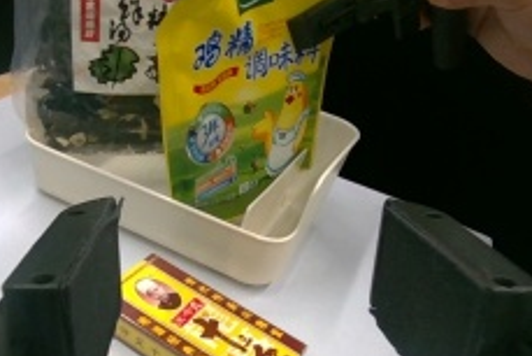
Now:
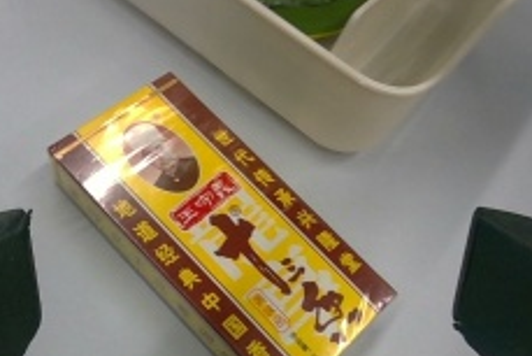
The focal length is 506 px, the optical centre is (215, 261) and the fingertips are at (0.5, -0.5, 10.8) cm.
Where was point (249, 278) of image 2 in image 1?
[222, 346]
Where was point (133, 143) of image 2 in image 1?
[141, 288]
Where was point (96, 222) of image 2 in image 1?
[124, 337]
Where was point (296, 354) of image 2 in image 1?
out of view
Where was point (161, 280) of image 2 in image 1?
out of view
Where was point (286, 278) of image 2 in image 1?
[243, 344]
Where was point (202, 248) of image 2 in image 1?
[192, 335]
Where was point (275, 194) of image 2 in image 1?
[226, 305]
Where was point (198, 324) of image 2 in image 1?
out of view
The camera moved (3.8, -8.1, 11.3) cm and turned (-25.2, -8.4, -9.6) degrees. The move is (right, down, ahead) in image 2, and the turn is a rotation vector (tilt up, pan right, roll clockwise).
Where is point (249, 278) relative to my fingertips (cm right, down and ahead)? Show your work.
In image 1: (222, 346)
Lens distortion: small
Without the rotation = (222, 346) rotated by (25.2, 8.4, 9.6) degrees = (303, 126)
Shift in y = 126 − 278 = -152 px
Pixels from centre = 126 − 261 = -135 px
Depth = (focal length × move down − pixels from centre × move ahead) ÷ shift = (506 × (-8.1) − (-135) × 11.3) ÷ (-152) = (-4098.6 − (-1525.5)) ÷ (-152) = -2573.1 ÷ (-152) = 16.9 cm
Right of the camera = (x − centre x) × depth ÷ focal length = (249 − 215) × 16.9 ÷ 506 = 1.1 cm
Down from the camera = (y − centre y) × depth ÷ focal length = (278 − 261) × 16.9 ÷ 506 = 0.6 cm
Offset = (right, down, depth) − fingertips = (1.1, 0.6, 16.9) − (0.5, -0.5, 10.8) = (0.6, 1.1, 6.1) cm
Would the fingertips close on that exact spot? no
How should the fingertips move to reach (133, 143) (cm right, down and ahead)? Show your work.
In image 1: (141, 288)
Lens distortion: small
Without the rotation = (141, 288) rotated by (25.2, 8.4, 9.6) degrees = (230, 49)
Shift in x = 230 − 133 = 97 px
Pixels from centre = 230 − 215 = 15 px
Depth = (focal length × move right − pixels from centre × move ahead) ÷ shift = (506 × 3.8 − 15 × 11.3) ÷ 97 = (1922.8 − 169.5) ÷ 97 = 1753.3 ÷ 97 = 18.1 cm
Right of the camera = (x − centre x) × depth ÷ focal length = (133 − 215) × 18.1 ÷ 506 = -2.9 cm
Down from the camera = (y − centre y) × depth ÷ focal length = (143 − 261) × 18.1 ÷ 506 = -4.2 cm
Offset = (right, down, depth) − fingertips = (-2.9, -4.2, 18.1) − (0.5, -0.5, 10.8) = (-3.4, -3.7, 7.3) cm
Would the fingertips close on that exact spot? no
